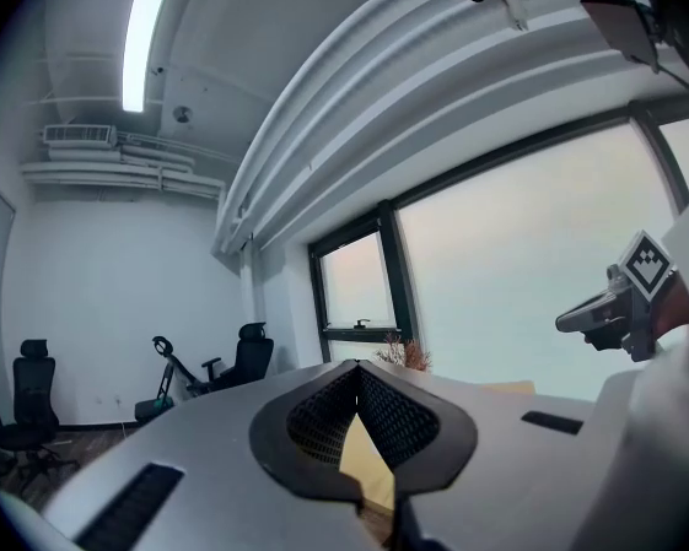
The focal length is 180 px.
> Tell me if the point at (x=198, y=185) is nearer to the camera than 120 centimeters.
no
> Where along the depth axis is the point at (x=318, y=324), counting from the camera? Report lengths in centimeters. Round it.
The point at (x=318, y=324) sits about 175 centimeters away.
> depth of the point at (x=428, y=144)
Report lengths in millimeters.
Roughly 687 millimeters from the viewpoint.
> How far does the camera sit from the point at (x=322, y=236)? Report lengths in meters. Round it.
That's 1.69 meters.
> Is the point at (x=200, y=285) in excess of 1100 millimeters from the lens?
yes
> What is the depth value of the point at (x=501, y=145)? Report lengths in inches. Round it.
Around 25 inches.
